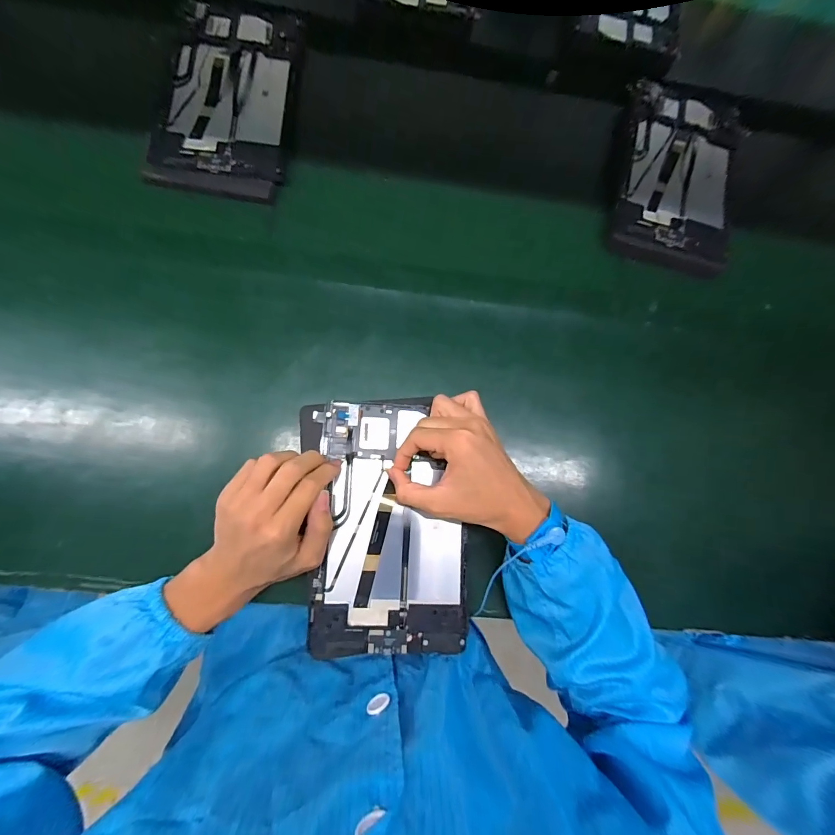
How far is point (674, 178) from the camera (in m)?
0.47
